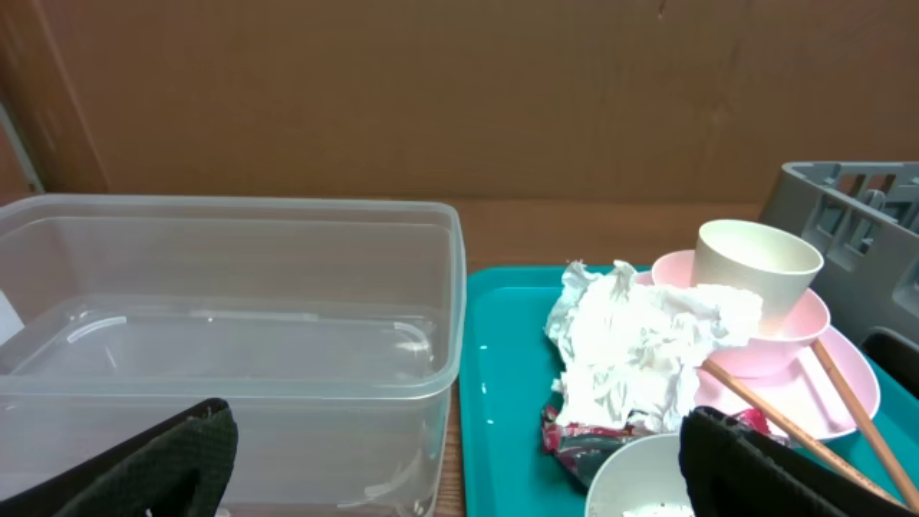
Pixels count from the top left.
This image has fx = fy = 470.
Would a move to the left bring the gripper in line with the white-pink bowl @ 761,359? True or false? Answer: False.
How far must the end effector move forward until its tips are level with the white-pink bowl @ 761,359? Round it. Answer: Approx. 17 centimetres.
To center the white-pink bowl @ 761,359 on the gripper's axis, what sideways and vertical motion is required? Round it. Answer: Right 20 centimetres, then down 12 centimetres.
